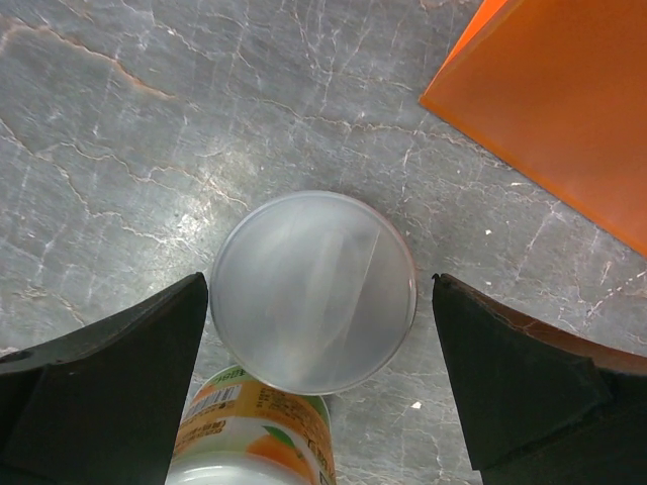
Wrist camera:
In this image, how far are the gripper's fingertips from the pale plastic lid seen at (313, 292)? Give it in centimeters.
2.2 cm
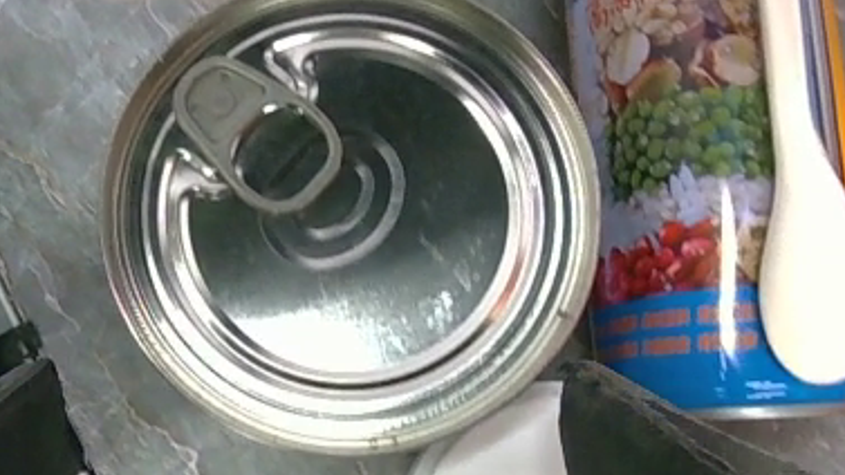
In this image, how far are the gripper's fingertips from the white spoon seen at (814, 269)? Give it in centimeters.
11.5 cm
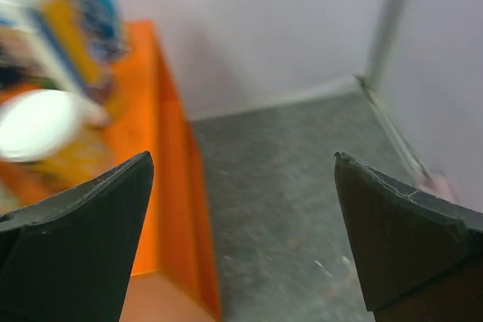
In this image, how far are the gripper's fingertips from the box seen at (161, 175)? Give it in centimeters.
15.8 cm
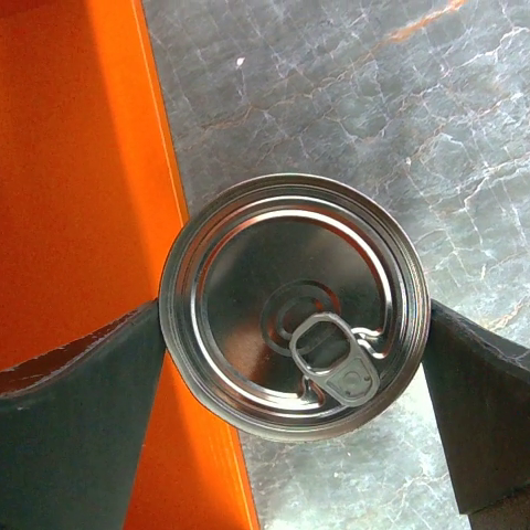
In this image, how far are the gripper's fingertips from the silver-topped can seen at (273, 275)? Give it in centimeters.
1.9 cm
